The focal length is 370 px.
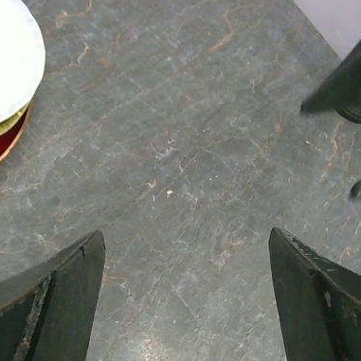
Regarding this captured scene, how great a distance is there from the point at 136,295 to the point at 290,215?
0.247m

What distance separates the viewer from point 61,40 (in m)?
0.520

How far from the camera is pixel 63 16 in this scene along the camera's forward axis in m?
0.540

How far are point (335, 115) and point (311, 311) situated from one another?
0.627m

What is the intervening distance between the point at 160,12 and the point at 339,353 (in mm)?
625

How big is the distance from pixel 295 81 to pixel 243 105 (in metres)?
0.138

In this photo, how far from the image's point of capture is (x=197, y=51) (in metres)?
0.604

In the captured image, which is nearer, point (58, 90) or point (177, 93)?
point (58, 90)

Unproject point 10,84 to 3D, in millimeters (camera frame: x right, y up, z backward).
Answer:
(-182, 103, -406)

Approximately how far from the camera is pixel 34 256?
1.256 feet

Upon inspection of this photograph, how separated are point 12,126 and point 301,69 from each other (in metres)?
0.508

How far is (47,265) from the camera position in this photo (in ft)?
0.352

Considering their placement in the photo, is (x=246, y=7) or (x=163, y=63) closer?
(x=163, y=63)

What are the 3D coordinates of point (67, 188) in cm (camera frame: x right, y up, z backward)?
(-13.0, -0.9, -42.8)

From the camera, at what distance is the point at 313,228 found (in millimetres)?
525

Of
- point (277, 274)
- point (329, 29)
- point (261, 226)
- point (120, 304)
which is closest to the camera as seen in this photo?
point (277, 274)

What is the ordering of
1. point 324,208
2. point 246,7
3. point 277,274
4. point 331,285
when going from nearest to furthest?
1. point 331,285
2. point 277,274
3. point 324,208
4. point 246,7

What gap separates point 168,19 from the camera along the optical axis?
61.7 centimetres

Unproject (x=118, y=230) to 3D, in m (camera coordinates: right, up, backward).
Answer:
(-0.070, -0.058, -0.426)

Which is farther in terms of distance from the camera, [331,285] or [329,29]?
[329,29]

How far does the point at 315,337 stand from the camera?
0.094 m

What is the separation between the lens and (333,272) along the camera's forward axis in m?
0.098

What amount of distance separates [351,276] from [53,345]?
80 millimetres
